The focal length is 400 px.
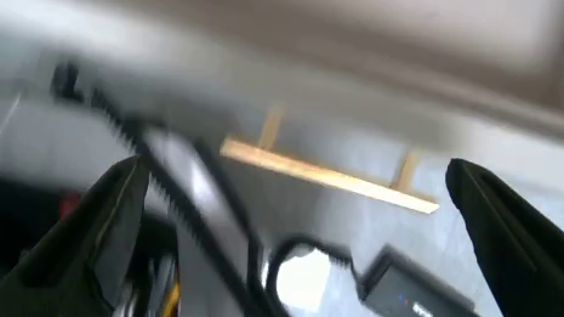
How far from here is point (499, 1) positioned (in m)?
0.339

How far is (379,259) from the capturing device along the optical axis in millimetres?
723

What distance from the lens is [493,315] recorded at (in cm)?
72.4

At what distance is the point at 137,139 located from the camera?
470 millimetres

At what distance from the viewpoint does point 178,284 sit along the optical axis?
0.475m

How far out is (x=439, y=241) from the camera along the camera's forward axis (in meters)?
0.719

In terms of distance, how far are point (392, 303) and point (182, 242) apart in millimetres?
432

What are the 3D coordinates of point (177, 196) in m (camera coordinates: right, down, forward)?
(-0.124, 0.045, 0.464)

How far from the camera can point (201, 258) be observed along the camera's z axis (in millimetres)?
468

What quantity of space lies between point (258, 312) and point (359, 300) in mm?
307

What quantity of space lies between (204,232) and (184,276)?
0.193 feet

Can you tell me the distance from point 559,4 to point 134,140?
440 millimetres

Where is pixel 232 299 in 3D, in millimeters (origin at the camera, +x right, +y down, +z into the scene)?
(-62, 174, 476)

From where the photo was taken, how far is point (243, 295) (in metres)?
0.477

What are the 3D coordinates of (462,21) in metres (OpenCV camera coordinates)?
(0.152, -0.115, 0.342)

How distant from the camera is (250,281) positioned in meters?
0.486
